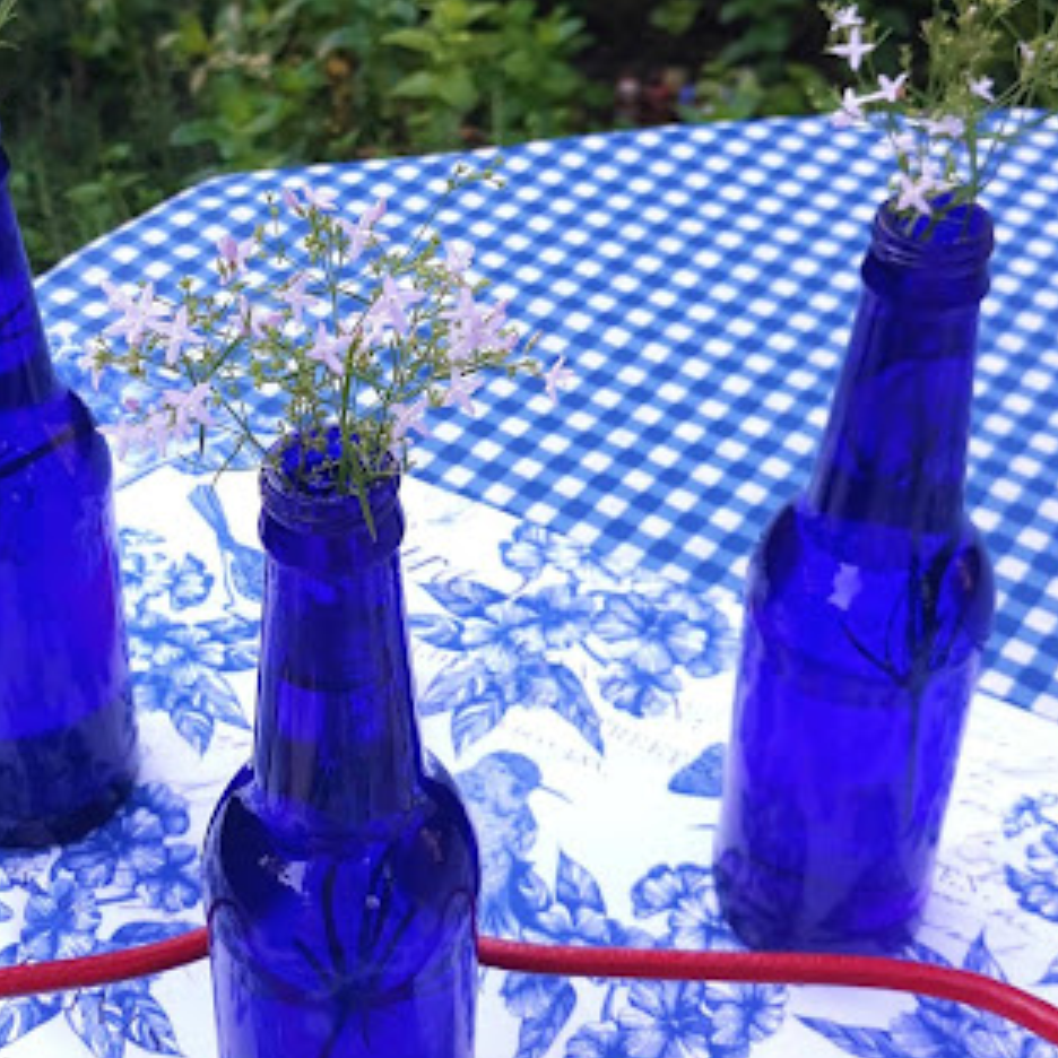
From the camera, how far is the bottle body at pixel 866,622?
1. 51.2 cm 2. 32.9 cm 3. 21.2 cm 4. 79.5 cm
4
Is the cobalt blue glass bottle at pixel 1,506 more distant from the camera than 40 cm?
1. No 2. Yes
2
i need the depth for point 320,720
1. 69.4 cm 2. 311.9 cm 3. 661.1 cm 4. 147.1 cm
1
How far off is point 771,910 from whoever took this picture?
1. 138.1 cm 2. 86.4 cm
2
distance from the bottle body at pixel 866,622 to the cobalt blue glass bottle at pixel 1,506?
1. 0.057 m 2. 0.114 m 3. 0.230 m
3
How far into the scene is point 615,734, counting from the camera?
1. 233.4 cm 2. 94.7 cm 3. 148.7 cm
2
